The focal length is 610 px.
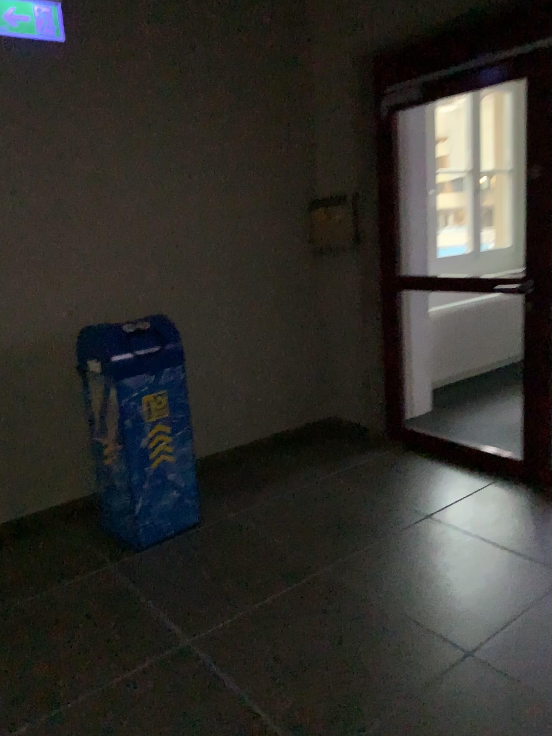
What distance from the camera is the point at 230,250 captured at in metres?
3.82

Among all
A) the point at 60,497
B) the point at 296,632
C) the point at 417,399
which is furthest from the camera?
the point at 417,399

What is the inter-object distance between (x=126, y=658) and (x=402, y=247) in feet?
9.91

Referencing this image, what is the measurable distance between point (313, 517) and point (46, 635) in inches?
52.8

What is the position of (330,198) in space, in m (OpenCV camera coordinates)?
(0.37, -1.07, 4.03)

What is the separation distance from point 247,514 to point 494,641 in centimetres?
143

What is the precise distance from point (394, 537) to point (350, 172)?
2.37 m

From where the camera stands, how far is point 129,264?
343 cm

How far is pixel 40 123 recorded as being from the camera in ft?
9.99

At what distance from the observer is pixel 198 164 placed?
3.61m

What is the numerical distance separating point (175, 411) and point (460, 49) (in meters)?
2.37

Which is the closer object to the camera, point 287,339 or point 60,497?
point 60,497

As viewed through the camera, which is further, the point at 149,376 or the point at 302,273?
the point at 302,273

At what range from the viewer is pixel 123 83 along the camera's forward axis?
327cm

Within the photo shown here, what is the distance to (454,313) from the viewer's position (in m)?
4.80

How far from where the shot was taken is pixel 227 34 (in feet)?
11.9

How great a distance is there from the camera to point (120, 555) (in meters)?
2.88

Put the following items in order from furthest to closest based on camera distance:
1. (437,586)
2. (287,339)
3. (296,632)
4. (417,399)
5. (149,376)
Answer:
(417,399) > (287,339) > (149,376) > (437,586) > (296,632)

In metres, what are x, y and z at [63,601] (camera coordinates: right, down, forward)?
(-0.88, 1.00, 2.54)

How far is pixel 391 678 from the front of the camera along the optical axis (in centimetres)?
196

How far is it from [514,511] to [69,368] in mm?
2405

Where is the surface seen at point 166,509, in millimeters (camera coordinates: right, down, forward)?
(-524, 722, 2961)

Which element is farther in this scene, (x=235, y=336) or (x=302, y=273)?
(x=302, y=273)
